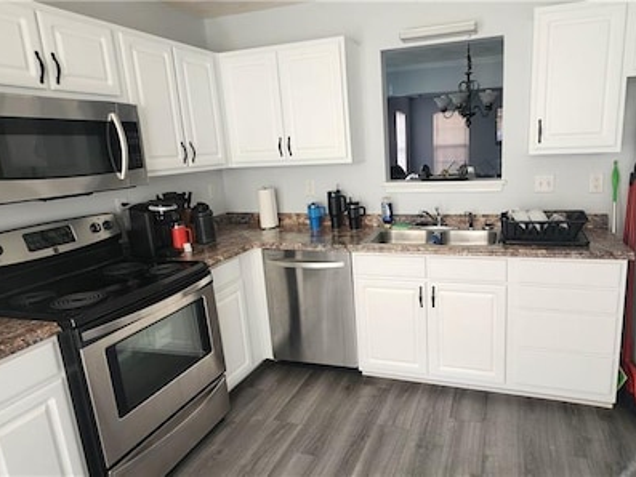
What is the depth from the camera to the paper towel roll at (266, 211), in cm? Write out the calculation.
Edge pixels: (265, 187), (269, 229)
Actual span across the line of sight ~ 30.6 cm
Span in pixels = sqrt((269 - 265)**2 + (229 - 187)**2) = 42 px
Focal length ~ 430 px
Distance from the camera = focal length * actual span / span in pixels = 430 * 30.6 / 42 = 313.3 cm
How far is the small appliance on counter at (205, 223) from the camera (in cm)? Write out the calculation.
Edge pixels: (200, 201), (207, 245)
Actual span across the line of sight ~ 26.4 cm
Span in pixels = sqrt((207 - 200)**2 + (245 - 201)**2) = 45 px
Distance from the camera = focal length * actual span / span in pixels = 430 * 26.4 / 45 = 252.3 cm
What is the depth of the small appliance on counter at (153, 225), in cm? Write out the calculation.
Edge pixels: (153, 200), (153, 258)
Actual span across the line of sight ~ 31.4 cm
Span in pixels = 258 - 200 = 58 px
Distance from the camera = focal length * actual span / span in pixels = 430 * 31.4 / 58 = 232.8 cm
